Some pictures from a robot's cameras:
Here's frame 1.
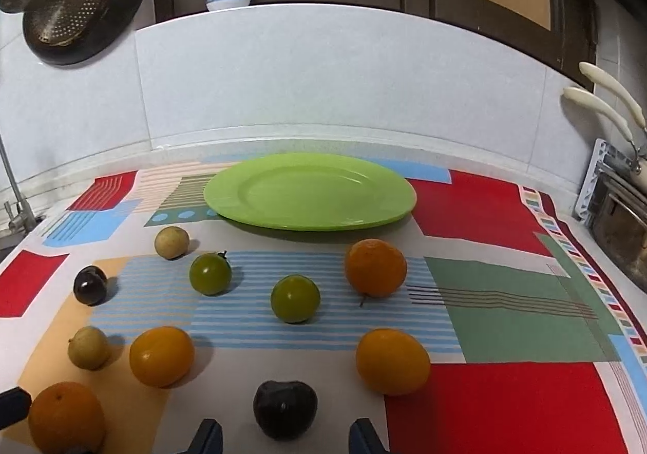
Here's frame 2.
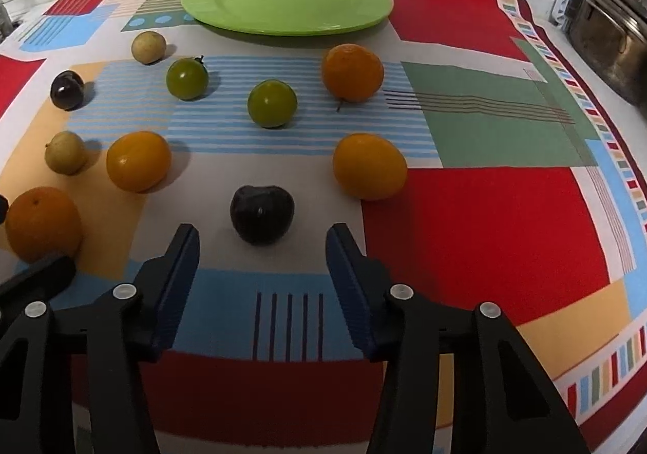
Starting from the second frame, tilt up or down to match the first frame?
up
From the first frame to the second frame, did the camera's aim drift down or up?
down
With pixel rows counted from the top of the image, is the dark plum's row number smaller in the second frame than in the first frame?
yes
